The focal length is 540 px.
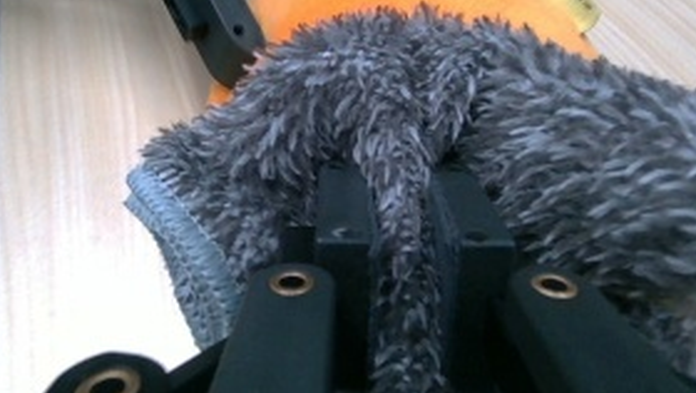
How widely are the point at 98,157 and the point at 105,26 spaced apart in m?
0.093

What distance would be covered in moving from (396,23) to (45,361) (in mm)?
153

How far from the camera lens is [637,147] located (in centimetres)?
8.9

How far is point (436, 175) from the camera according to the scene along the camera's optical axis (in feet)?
0.302

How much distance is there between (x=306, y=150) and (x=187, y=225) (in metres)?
0.025

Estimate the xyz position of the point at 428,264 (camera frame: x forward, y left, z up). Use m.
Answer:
(0.086, -0.013, -0.010)

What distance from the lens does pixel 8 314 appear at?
0.603 ft

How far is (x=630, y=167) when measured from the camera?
0.287 feet

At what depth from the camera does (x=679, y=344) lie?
88 mm

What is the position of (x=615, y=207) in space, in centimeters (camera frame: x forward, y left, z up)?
(8.7, -4.2, -0.2)

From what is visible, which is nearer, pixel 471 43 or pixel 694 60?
pixel 471 43

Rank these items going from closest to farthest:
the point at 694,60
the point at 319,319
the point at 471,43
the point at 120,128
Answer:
the point at 319,319 < the point at 471,43 < the point at 120,128 < the point at 694,60

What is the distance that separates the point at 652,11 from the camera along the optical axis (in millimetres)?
304

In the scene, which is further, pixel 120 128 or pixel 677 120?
pixel 120 128

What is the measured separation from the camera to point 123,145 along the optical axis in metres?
0.230

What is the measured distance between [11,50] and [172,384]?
26.5 centimetres

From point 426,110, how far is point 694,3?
300 millimetres

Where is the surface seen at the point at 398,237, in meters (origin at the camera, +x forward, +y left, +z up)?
(0.087, -0.008, -0.006)

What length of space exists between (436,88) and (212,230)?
0.048 metres

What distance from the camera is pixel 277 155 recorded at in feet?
0.315

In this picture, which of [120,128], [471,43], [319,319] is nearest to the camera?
[319,319]

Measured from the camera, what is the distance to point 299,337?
0.199ft

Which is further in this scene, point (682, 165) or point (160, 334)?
point (160, 334)
